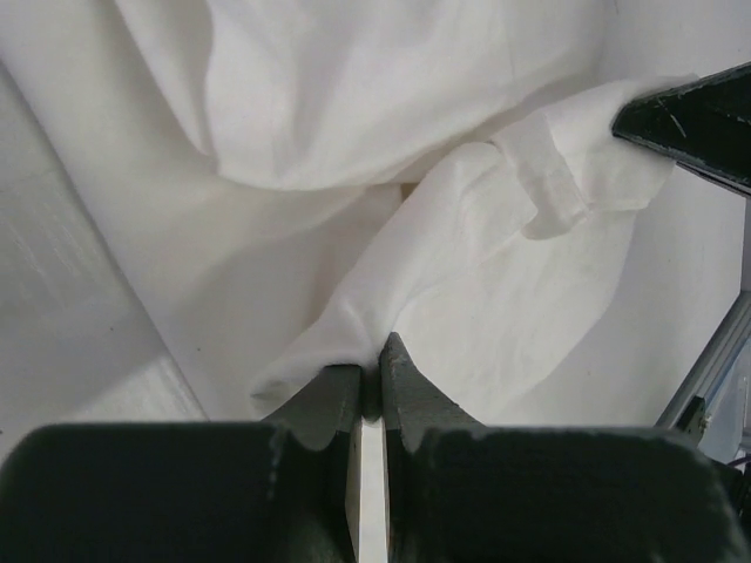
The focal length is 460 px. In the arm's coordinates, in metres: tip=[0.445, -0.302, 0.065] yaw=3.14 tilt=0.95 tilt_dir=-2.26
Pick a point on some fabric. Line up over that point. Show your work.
Fabric: at (264, 286)
Where the gripper would land: (312, 319)
Offset right in the picture: about -0.018 m
Offset up in the picture: about 0.015 m
Picture right, in the arm's axes = (cos(yaw), sin(yaw)) = (cos(3.14), sin(3.14)) = (-1.000, 0.002)
Picture up, in the arm's axes = (-sin(yaw), cos(yaw)) = (-0.002, -1.000)
Move = offset right * picture right + offset up * picture up = -0.018 * (-1.000, 0.002) + 0.015 * (-0.002, -1.000) = (0.018, -0.015) m
New position = tip + move = (0.445, -0.302) + (0.018, -0.015) = (0.463, -0.317) m
Length of the move = sqrt(0.018^2 + (-0.015)^2) = 0.023 m
Lined up already (within 0.02 m)? 0.023 >= 0.02, so no
